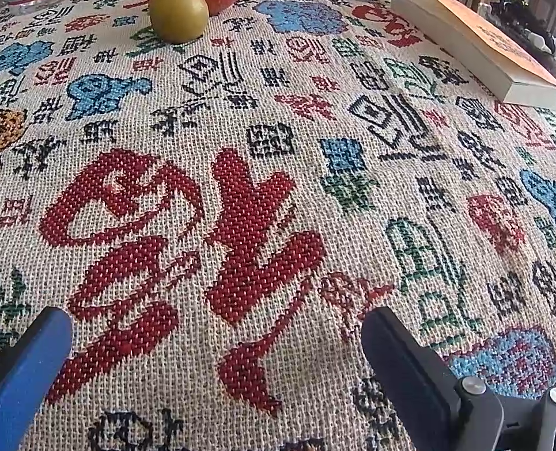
depth of the book at (x=483, y=50) - 26 cm
depth of the point at (x=131, y=72) - 21 cm
depth of the green-yellow fruit at (x=179, y=11) - 22 cm
depth of the point at (x=110, y=111) - 18 cm
depth of the point at (x=352, y=108) - 21 cm
depth of the point at (x=325, y=421) - 10 cm
